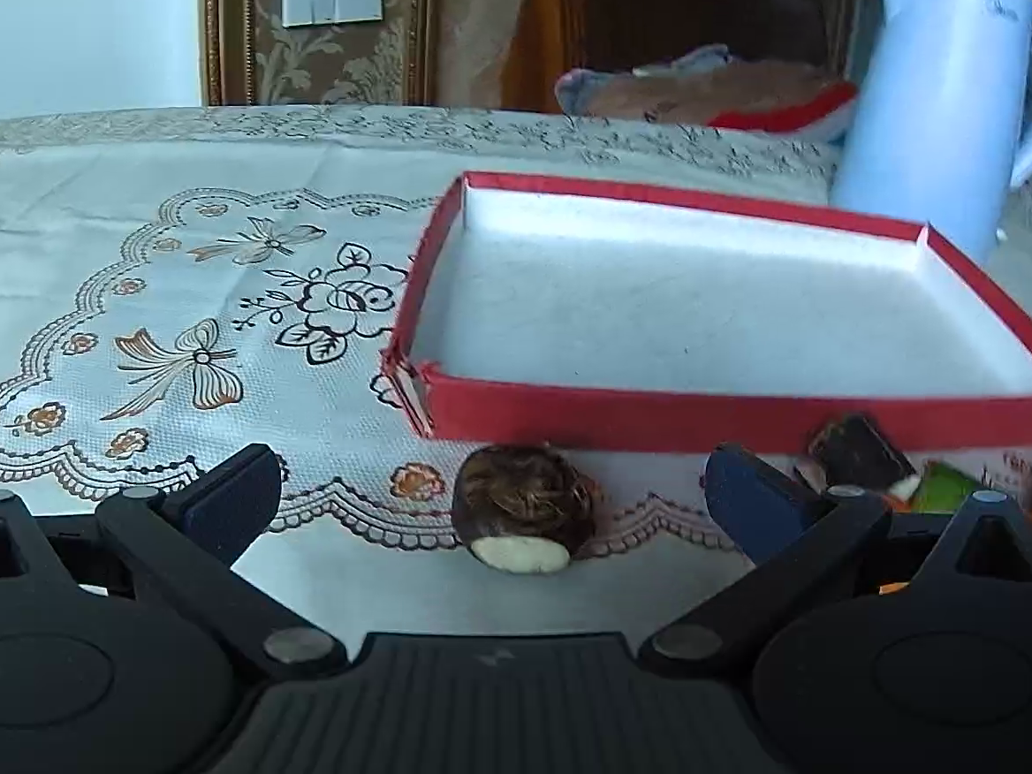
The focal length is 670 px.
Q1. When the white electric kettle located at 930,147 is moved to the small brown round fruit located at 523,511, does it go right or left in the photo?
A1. Left

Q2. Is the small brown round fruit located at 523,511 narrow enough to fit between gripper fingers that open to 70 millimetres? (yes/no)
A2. Yes

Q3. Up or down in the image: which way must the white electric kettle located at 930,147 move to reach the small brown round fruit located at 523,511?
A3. Down

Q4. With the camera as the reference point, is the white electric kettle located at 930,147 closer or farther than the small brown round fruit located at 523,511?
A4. Farther

